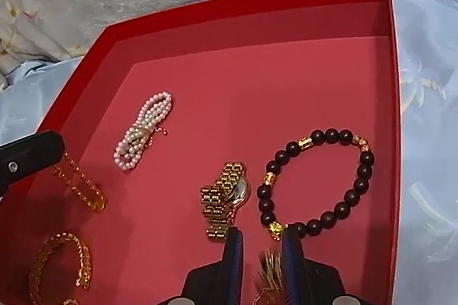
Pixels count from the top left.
Q: how big is the gold watch lengthwise
Roughly is fine.
A: 4 cm
Q: Would the gold watch go between two walls 1 cm apart? (yes/no)
A: no
